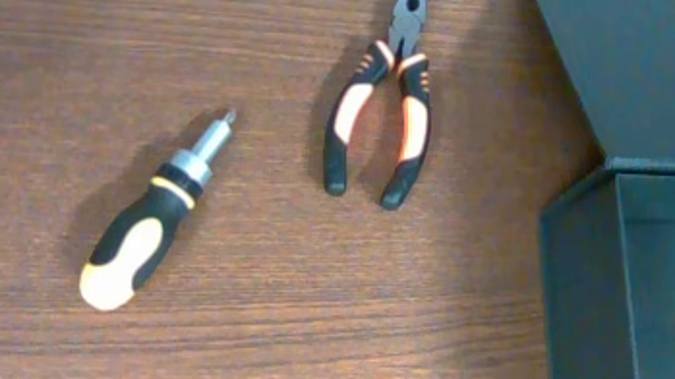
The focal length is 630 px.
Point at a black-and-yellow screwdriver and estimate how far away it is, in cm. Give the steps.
Location: (151, 219)
Edge pixels: (91, 304), (230, 113)
Apparent size = sqrt((230 - 91)^2 + (304 - 113)^2) = 236 px
Physical size ≈ 11.7 cm
Depth = focal length * physical size / apparent size = 630 * 11.7 / 236 = 31.2 cm
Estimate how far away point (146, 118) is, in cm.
33.8
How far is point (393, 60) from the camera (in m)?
0.35
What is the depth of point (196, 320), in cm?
31.5
